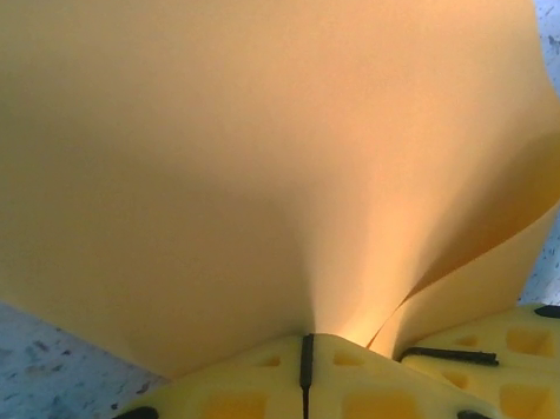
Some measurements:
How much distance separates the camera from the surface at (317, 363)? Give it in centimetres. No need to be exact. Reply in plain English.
The camera sees the surface at (317, 363) at a depth of 8 centimetres.
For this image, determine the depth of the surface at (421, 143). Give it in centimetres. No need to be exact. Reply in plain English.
The camera is separated from the surface at (421, 143) by 9 centimetres.
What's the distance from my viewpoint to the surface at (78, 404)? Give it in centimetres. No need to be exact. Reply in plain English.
Measured from the camera, the surface at (78, 404) is 7 centimetres away.
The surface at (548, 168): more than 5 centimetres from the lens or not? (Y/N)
Y
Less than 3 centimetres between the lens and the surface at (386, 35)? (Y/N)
N
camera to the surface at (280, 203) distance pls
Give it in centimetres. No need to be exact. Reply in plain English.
The z-distance from the camera to the surface at (280, 203) is 7 centimetres.
